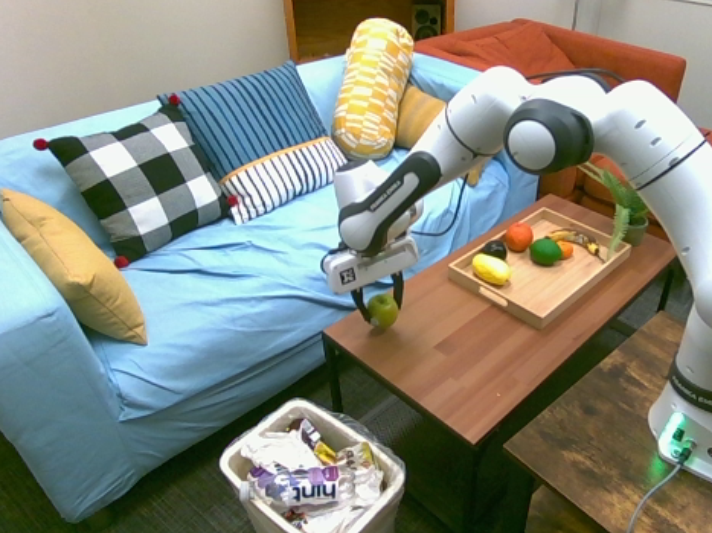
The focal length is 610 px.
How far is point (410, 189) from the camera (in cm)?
98.1
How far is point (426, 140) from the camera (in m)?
0.964
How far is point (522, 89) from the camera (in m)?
0.881
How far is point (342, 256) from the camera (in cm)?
121.7
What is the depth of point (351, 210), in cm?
105.3
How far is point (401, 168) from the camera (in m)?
0.975
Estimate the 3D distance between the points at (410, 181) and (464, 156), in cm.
9.6
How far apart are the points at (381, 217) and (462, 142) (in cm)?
19.4
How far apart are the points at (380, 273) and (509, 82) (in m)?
0.530
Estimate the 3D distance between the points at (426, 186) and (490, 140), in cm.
12.5
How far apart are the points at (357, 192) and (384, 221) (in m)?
0.147
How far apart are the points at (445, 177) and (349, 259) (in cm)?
33.8
